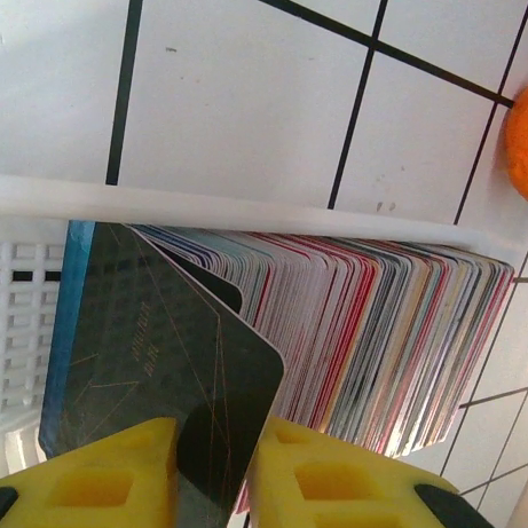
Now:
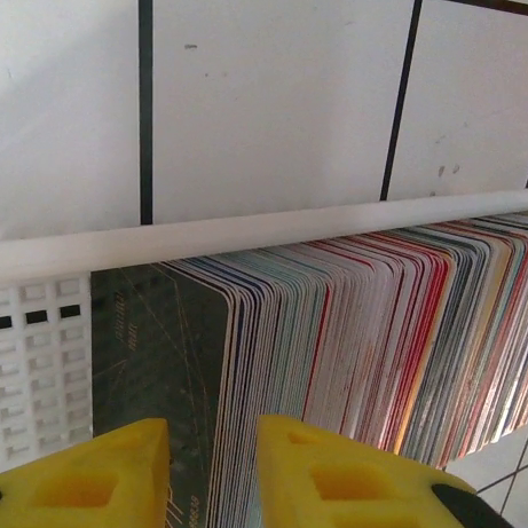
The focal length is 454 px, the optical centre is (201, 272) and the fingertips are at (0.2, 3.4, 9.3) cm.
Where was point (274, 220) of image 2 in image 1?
[230, 206]
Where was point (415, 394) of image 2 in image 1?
[337, 392]
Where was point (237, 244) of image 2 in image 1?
[197, 220]
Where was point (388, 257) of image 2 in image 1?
[326, 254]
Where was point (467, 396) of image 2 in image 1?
[384, 405]
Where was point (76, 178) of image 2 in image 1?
[52, 145]
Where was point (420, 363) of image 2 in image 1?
[345, 361]
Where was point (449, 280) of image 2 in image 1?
[375, 284]
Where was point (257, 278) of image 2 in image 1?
[209, 250]
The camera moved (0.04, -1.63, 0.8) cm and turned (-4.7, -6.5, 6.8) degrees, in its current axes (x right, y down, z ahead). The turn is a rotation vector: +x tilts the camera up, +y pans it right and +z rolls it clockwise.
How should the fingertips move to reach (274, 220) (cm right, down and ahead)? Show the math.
Same point in image 1: (230, 206)
Lens distortion: small
With the camera's turn undone = (230, 206) rotated by (4.7, 6.5, -6.8) degrees = (273, 160)
Parallax in y = 160 − 220 = -60 px
Pixels from centre = 160 − 272 = -112 px
Depth = (focal length × move down − pixels from centre × move ahead) / parallax = (454 × (-1.63) − (-112) × 0.8) / (-60) = (-740.02 − (-89.6)) / (-60) = -650.42 / (-60) = 10.8 cm
Right of the camera = (x − centre x) × depth / focal length = (274 − 201) × 10.8 / 454 = 1.7 cm
Down from the camera = (y − centre y) × depth / focal length = (220 − 272) × 10.8 / 454 = -1.2 cm
Offset = (right, down, depth) − fingertips = (1.7, -1.2, 10.8) − (0.2, 3.4, 9.3) = (1.5, -4.6, 1.5) cm
Between the fingers? no
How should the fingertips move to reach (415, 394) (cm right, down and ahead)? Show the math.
Same point in image 1: (337, 392)
Lens distortion: small
With the camera's turn undone = (337, 392) rotated by (4.7, 6.5, -6.8) degrees = (404, 337)
Parallax in y = 337 − 394 = -57 px
Pixels from centre = 337 − 272 = 65 px
Depth = (focal length × move down − pixels from centre × move ahead) / parallax = (454 × (-1.63) − 65 × 0.8) / (-57) = (-740.02 − 52) / (-57) = -792.02 / (-57) = 13.9 cm
Right of the camera = (x − centre x) × depth / focal length = (415 − 201) × 13.9 / 454 = 6.6 cm
Down from the camera = (y − centre y) × depth / focal length = (394 − 272) × 13.9 / 454 = 3.7 cm
Offset = (right, down, depth) − fingertips = (6.6, 3.7, 13.9) − (0.2, 3.4, 9.3) = (6.4, 0.3, 4.6) cm
Between the fingers? no
